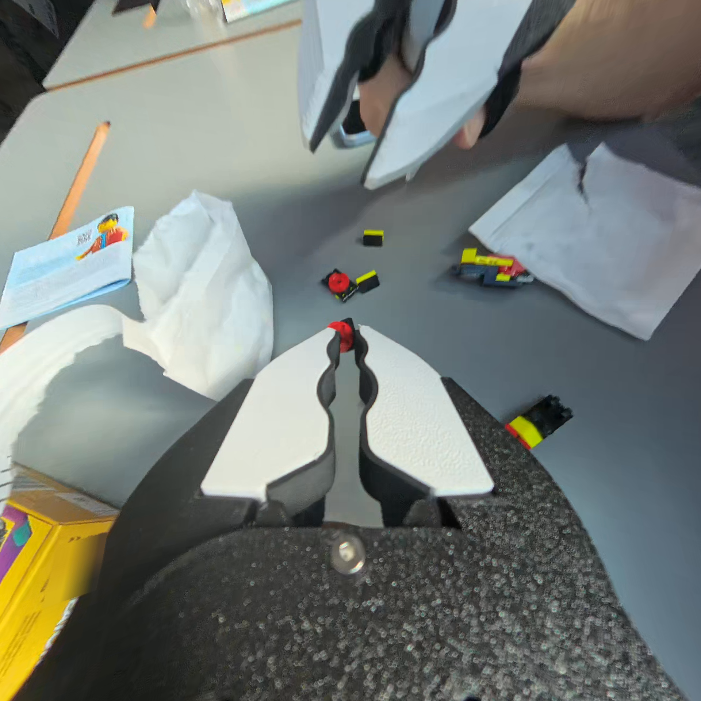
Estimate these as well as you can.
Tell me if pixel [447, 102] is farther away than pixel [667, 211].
No.
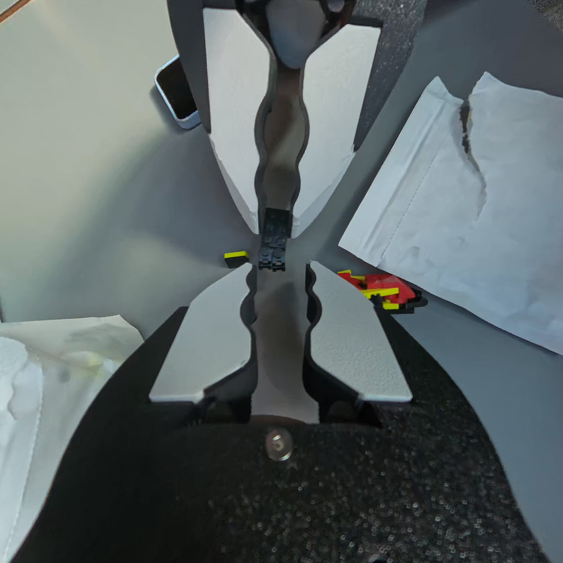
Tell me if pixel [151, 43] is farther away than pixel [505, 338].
Yes.
